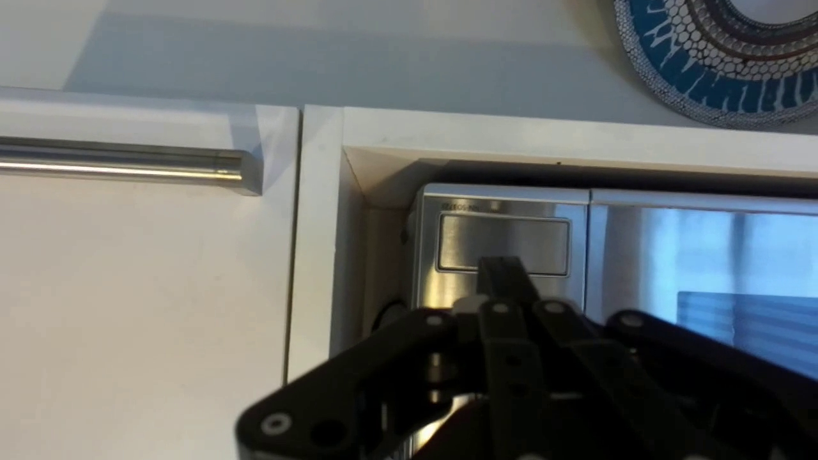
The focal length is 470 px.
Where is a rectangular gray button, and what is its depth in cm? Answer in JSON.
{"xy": [482, 243], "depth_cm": 23.9}
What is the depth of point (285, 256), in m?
0.23
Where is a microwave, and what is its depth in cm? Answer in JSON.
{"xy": [691, 269], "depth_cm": 24.0}
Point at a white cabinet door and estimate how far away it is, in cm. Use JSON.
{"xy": [142, 282], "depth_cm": 22.2}
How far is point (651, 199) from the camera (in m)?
0.24
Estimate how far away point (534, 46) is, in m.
0.65
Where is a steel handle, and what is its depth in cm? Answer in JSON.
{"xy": [129, 167], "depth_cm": 20.0}
